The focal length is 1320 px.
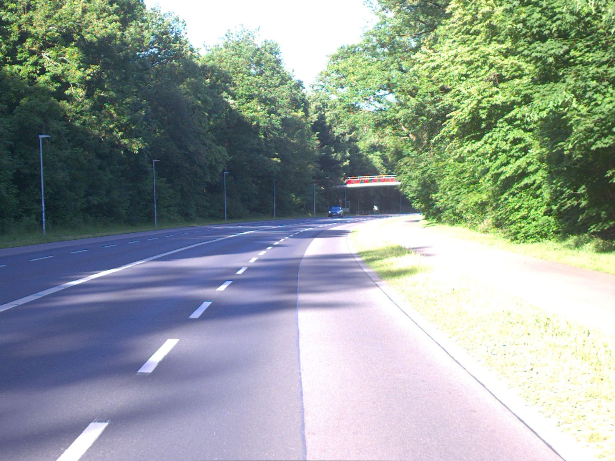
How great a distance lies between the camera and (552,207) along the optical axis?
147 feet

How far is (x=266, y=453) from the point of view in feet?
27.9

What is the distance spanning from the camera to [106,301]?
21732 mm

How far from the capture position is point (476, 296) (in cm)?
2247

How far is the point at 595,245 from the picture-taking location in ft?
126

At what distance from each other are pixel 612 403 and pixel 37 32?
2651 inches

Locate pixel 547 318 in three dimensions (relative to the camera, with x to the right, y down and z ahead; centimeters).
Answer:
(324, 118, 1780)

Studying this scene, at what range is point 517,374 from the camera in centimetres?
1267

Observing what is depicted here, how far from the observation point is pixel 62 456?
8280 millimetres

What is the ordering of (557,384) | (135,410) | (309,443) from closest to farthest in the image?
(309,443), (135,410), (557,384)

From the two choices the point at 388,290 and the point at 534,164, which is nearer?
the point at 388,290

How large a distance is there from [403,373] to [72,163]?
2472 inches

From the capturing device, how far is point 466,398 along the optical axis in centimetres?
1110

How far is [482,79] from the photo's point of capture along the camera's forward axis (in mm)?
45455

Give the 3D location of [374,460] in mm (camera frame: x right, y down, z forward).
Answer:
(419, 1435, 8265)

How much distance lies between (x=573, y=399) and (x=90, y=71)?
64840 millimetres

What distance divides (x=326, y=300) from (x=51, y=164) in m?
55.6

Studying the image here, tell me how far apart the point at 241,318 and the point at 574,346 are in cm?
583

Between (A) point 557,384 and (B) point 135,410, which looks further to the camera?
(A) point 557,384

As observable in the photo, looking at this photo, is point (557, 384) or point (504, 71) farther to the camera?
point (504, 71)

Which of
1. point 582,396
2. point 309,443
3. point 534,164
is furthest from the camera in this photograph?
point 534,164

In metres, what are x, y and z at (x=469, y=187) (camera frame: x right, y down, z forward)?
(9.03, -2.37, 73.77)

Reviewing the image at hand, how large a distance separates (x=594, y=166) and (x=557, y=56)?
4713 mm
